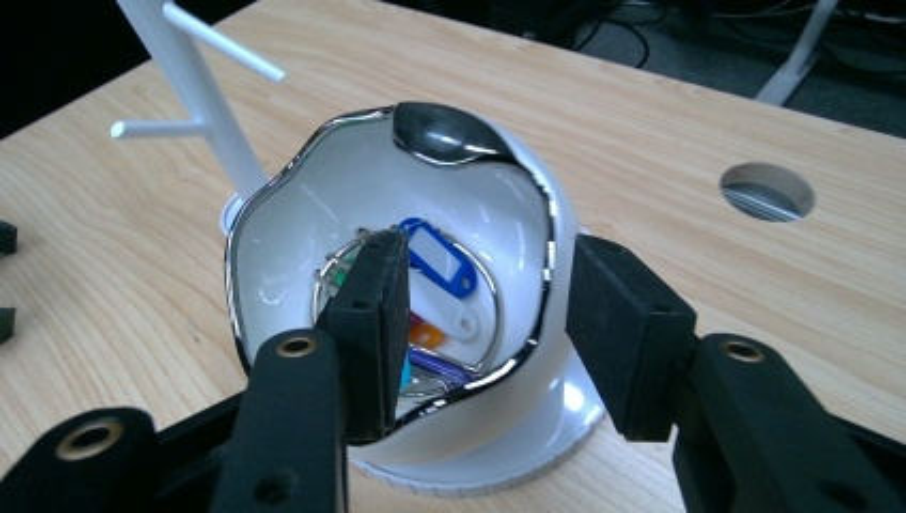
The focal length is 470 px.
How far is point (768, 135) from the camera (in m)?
0.302
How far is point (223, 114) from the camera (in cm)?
23.5
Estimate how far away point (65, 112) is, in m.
0.427
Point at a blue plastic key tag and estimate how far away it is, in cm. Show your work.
Pixel: (441, 261)
Endpoints: (401, 225), (472, 290)
Span in the image = sqrt((472 - 401)**2 + (290 - 225)**2) = 96 px
True span ~ 4.5 cm
Depth = focal length * true span / span in the image = 470 * 4.5 / 96 = 22.0 cm
